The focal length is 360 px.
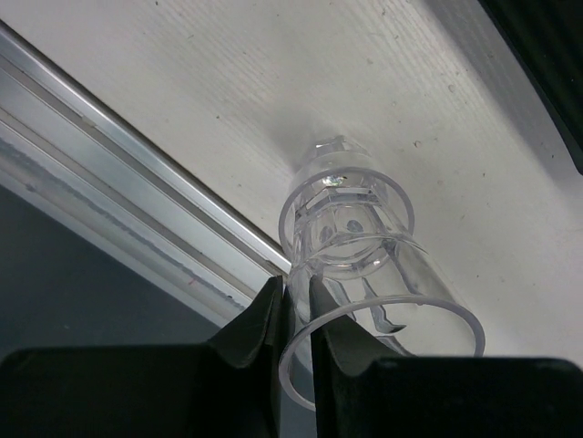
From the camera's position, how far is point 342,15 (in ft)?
0.598

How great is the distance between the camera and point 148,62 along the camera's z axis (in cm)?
19.5

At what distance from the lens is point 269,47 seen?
191mm

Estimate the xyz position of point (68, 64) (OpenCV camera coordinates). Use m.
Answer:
(-0.128, -0.089, 0.196)

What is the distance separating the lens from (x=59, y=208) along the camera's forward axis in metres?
0.240

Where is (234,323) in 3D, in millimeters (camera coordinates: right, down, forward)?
(-16, 24, 87)

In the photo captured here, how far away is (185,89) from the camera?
20.3 cm

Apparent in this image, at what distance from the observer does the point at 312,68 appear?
197mm

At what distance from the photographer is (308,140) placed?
8.62 inches

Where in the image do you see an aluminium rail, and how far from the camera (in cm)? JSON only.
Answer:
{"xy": [137, 173], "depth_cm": 22.8}

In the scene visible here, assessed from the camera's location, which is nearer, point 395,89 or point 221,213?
point 395,89

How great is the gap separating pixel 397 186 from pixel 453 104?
0.188 feet

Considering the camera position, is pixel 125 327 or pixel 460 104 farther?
pixel 125 327

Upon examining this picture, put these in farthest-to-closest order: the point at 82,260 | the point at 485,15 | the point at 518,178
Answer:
the point at 82,260, the point at 518,178, the point at 485,15

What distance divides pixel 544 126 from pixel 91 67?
0.868 ft

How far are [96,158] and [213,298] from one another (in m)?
0.131

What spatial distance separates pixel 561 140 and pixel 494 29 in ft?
0.274

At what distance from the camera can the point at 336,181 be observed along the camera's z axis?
0.217 meters

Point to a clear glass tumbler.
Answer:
[351, 237]
